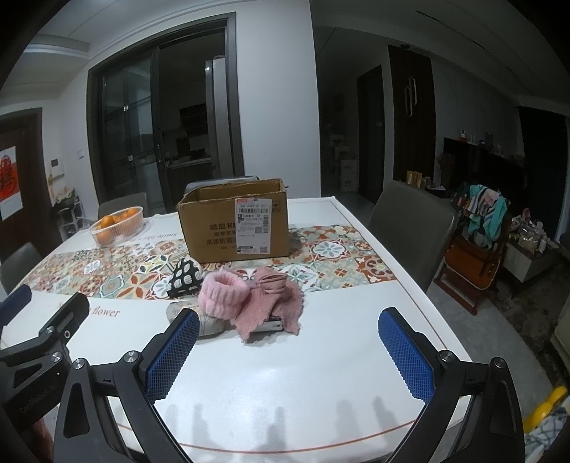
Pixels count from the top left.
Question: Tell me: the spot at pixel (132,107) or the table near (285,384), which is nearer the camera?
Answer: table near (285,384)

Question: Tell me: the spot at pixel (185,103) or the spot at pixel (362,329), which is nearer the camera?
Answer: spot at pixel (362,329)

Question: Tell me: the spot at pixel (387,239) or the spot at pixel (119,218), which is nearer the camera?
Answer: spot at pixel (387,239)

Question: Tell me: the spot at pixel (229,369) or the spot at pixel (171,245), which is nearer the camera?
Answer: spot at pixel (229,369)

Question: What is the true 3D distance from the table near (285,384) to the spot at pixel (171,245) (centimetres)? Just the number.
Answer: 52.5

